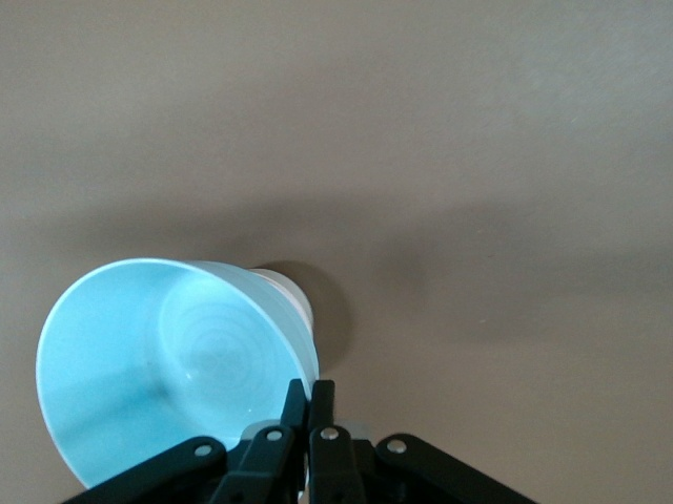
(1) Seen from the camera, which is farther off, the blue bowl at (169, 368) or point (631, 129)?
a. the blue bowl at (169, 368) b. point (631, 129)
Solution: b
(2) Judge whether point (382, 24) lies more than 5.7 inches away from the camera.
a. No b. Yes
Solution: b
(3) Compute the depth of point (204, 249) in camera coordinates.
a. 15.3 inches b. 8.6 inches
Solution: a
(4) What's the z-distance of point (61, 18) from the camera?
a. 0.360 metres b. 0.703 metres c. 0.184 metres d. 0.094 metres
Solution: a
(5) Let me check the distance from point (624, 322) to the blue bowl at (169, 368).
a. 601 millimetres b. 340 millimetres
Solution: b
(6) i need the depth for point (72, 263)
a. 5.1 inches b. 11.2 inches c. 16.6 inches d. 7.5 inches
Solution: c
